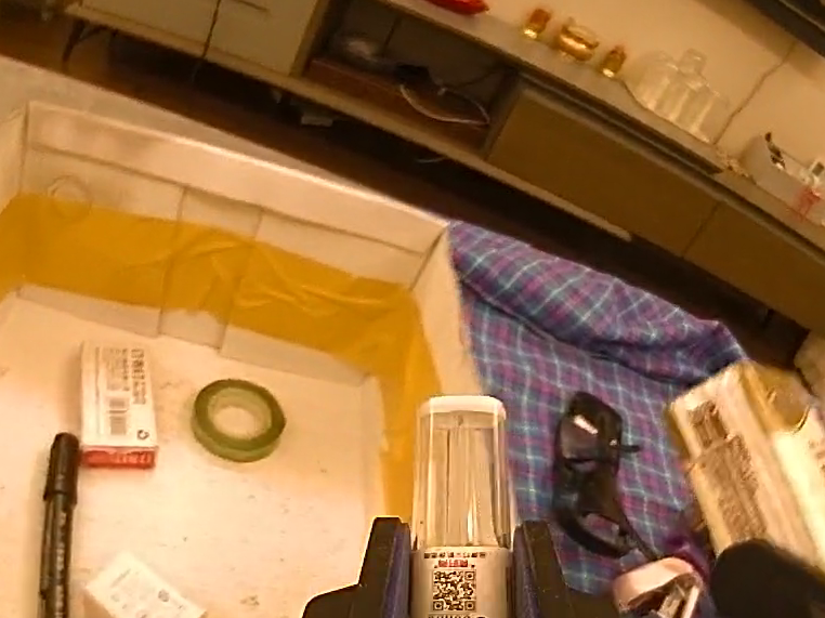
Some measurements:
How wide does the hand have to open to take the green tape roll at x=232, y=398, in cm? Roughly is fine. The green tape roll at x=232, y=398: about 5 centimetres.
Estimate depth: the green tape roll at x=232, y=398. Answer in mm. Somewhere near 333 millimetres.
